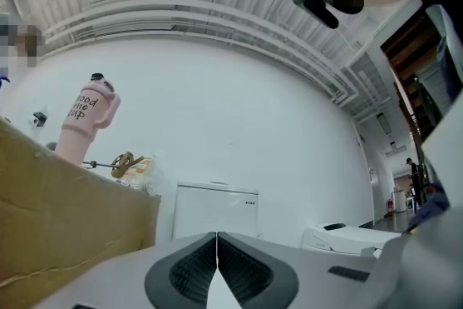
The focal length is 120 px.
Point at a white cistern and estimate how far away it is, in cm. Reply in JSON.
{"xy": [215, 207], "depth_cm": 48.6}
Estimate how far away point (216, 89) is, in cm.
94.4
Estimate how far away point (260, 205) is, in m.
0.770
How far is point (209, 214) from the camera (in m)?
0.473
